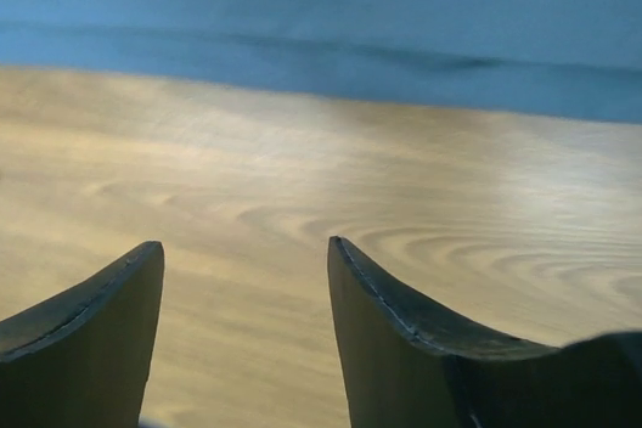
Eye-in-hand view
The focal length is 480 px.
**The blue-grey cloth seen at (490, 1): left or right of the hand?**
Right, no doubt.

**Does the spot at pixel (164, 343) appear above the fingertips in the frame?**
No.

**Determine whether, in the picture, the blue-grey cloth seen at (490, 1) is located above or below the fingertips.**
The blue-grey cloth seen at (490, 1) appears above the fingertips in the picture.

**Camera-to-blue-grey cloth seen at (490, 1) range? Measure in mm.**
The camera is 178 mm from the blue-grey cloth seen at (490, 1).

